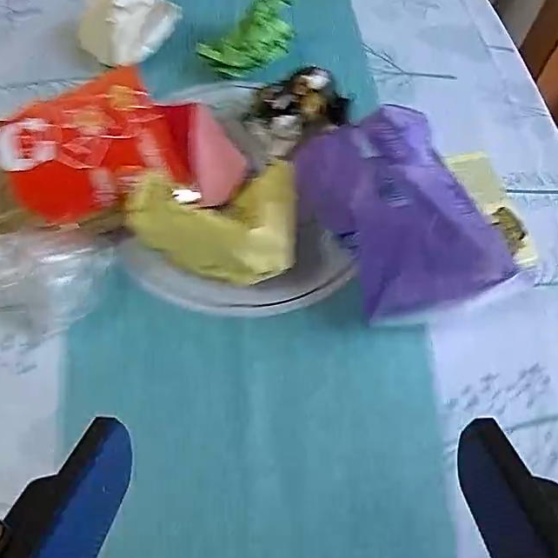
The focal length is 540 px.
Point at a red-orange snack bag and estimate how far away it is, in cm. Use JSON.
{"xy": [89, 154], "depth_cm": 32.5}
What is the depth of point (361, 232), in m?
0.290
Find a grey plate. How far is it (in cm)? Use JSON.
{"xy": [238, 293], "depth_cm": 33.6}
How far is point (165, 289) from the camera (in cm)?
33.2
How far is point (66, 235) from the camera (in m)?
0.297
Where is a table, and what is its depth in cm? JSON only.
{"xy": [255, 483], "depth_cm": 28.8}
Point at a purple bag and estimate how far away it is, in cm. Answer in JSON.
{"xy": [402, 215], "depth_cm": 28.1}
